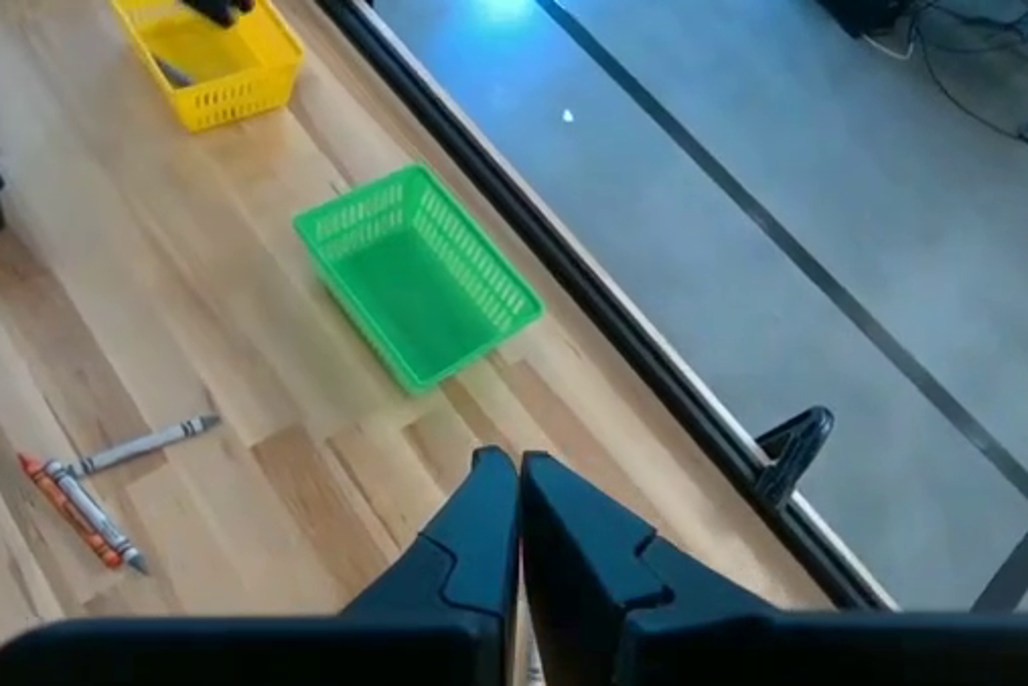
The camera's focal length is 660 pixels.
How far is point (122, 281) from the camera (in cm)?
46.1
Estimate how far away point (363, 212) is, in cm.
48.5
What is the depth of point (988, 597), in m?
1.502
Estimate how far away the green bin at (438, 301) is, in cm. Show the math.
Actual size ≈ 15.0 cm
Opposite edges: (356, 190), (480, 355)
Apparent size = √((480 − 356)² + (355 − 190)²) = 206 px
Depth = focal length × actual size ÷ apparent size = 660 × 15.0 ÷ 206 = 48.1 cm
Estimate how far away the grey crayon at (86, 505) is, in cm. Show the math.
Actual size ≈ 9.1 cm
Opposite edges: (48, 462), (146, 574)
Apparent size = √((146 − 48)² + (574 − 462)²) = 149 px
Depth = focal length × actual size ÷ apparent size = 660 × 9.1 ÷ 149 = 40.3 cm
